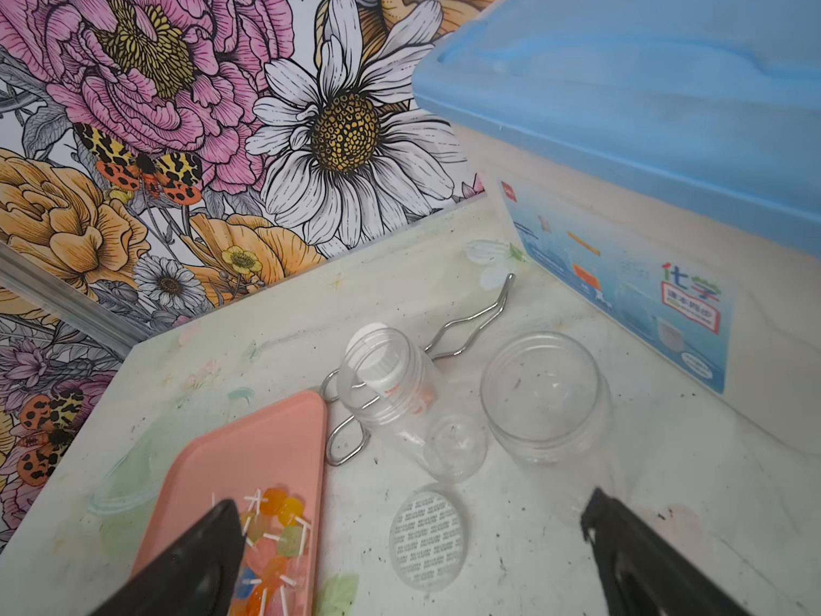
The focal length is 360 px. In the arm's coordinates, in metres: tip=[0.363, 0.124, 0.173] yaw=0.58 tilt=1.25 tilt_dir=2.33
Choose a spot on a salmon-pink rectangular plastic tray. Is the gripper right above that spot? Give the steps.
Salmon-pink rectangular plastic tray: at (264, 453)
Going straight down, the gripper lands at: (557, 594)
Gap right in the picture: about -0.268 m
Gap up in the picture: about 0.120 m
Picture right, in the arm's axes = (cos(yaw), sin(yaw)) = (cos(0.58), sin(0.58)) = (0.836, 0.548)
Picture up, in the arm's axes = (-sin(yaw), cos(yaw)) = (-0.548, 0.836)
Move = gap right * picture right + gap up * picture up = -0.268 * (0.836, 0.548) + 0.120 * (-0.548, 0.836) = (-0.290, -0.047) m
New position = tip + move = (0.363, 0.124) + (-0.290, -0.047) = (0.073, 0.077) m
Length of the move = sqrt((-0.290)^2 + (-0.047)^2) = 0.294 m
Lined up (within 0.02 m)? 0.294 >= 0.02, so no
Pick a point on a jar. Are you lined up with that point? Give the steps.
Jar: at (393, 394)
Going straight down, the gripper lands at: (557, 594)
Gap right in the picture: about -0.091 m
Gap up in the picture: about 0.119 m
Picture right, in the arm's axes = (cos(yaw), sin(yaw)) = (cos(0.58), sin(0.58)) = (0.836, 0.548)
Picture up, in the arm's axes = (-sin(yaw), cos(yaw)) = (-0.548, 0.836)
Move = gap right * picture right + gap up * picture up = -0.091 * (0.836, 0.548) + 0.119 * (-0.548, 0.836) = (-0.141, 0.050) m
New position = tip + move = (0.363, 0.124) + (-0.141, 0.050) = (0.222, 0.174) m
Length of the move = sqrt((-0.141)^2 + 0.050^2) = 0.150 m
Lined up (within 0.02 m)? 0.150 >= 0.02, so no
